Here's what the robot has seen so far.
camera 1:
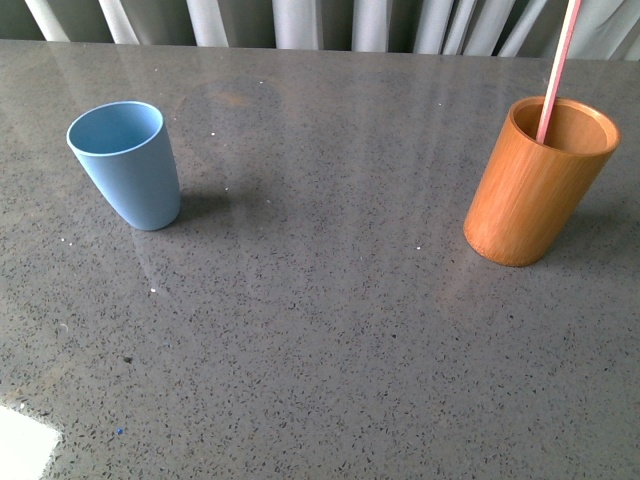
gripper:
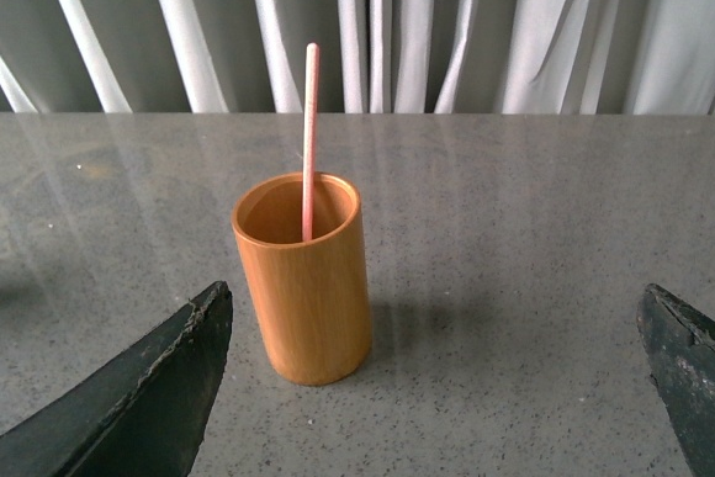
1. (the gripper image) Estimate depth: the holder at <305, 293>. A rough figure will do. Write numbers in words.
thirty centimetres
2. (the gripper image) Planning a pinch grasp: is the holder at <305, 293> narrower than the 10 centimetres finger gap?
yes
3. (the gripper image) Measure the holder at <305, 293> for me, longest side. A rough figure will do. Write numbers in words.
fifteen centimetres
